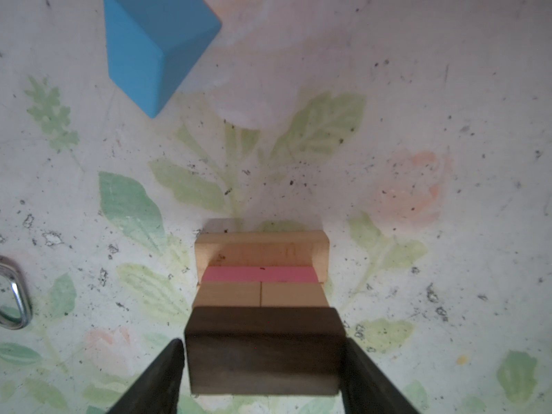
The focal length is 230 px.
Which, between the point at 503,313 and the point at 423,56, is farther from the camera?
the point at 503,313

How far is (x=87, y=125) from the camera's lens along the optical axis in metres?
0.120

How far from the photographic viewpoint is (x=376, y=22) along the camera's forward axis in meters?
0.117

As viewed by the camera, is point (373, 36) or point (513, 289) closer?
point (373, 36)

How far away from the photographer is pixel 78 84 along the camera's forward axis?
0.380 feet

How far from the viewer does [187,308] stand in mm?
151

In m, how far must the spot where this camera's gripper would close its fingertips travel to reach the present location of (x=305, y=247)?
0.055

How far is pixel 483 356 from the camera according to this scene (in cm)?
17.1

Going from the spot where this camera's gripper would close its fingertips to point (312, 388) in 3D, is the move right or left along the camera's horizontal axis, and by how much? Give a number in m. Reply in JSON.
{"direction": "right", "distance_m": 0.021}

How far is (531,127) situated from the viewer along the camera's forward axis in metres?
0.133

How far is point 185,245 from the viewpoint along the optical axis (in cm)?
14.0

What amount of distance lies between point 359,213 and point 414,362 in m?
0.118

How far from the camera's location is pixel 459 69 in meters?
0.124

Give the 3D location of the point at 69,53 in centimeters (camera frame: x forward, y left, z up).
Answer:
(11.2, 10.2, 7.1)

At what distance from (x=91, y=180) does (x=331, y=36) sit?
0.146 meters

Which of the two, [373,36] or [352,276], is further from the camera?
[352,276]

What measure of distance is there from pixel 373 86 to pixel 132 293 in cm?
18.3

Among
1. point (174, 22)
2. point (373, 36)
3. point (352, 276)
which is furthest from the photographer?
point (352, 276)

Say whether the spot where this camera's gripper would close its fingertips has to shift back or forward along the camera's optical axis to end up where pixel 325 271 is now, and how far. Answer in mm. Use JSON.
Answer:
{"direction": "forward", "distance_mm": 41}

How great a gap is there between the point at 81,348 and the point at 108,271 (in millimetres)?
68

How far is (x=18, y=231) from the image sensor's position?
0.132 m

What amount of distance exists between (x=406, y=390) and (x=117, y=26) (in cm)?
26.8

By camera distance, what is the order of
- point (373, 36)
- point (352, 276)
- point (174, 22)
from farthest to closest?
point (352, 276)
point (373, 36)
point (174, 22)

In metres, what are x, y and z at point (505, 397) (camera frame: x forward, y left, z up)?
(0.182, -0.175, -0.136)

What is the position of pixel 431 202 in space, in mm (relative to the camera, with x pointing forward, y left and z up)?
(140, -89, 2)

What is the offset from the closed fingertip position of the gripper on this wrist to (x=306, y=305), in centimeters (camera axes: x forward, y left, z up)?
(0.6, -2.0, 1.6)

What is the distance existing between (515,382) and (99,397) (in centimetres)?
31.8
